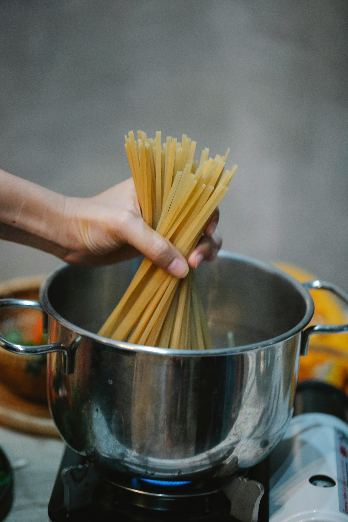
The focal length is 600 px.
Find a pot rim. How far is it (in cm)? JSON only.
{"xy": [191, 352], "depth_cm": 46.5}
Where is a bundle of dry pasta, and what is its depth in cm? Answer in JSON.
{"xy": [183, 226], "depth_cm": 56.6}
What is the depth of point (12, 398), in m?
0.748
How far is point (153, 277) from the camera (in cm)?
57.6
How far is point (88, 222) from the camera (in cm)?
58.6
